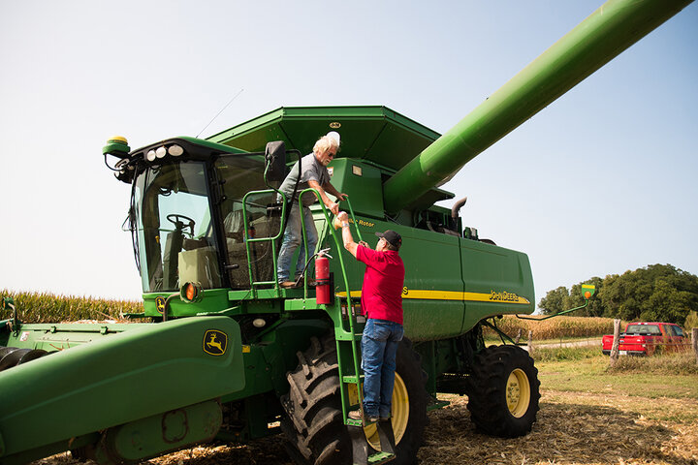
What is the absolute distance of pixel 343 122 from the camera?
5.56 m

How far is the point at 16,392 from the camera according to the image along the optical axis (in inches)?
105

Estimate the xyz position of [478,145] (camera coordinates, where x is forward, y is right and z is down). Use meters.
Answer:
(5.23, 1.33, -0.89)

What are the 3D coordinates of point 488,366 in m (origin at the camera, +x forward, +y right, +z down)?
(6.34, 1.73, 1.67)

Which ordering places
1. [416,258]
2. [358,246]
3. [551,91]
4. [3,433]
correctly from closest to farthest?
1. [3,433]
2. [358,246]
3. [551,91]
4. [416,258]

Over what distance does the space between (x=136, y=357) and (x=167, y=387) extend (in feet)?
0.91

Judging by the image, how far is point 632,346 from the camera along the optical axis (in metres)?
16.0

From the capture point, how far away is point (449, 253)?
6246mm

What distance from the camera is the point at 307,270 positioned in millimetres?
4500

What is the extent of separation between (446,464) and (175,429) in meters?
2.95

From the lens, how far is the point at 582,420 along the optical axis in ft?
23.3

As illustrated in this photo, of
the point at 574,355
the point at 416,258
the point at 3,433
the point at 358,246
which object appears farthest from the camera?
the point at 574,355

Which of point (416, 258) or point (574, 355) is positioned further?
point (574, 355)

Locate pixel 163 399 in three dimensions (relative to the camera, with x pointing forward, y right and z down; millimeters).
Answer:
(3135, -1142, 1029)

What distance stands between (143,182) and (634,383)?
1177cm

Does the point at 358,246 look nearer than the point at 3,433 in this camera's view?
No

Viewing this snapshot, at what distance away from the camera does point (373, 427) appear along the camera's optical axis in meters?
4.16

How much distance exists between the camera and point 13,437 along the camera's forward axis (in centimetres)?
260

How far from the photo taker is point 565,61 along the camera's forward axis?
4.62 m

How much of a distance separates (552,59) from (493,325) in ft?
13.7

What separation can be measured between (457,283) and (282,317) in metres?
2.58

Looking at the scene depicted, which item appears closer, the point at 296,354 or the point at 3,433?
the point at 3,433

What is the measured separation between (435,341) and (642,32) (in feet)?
12.8
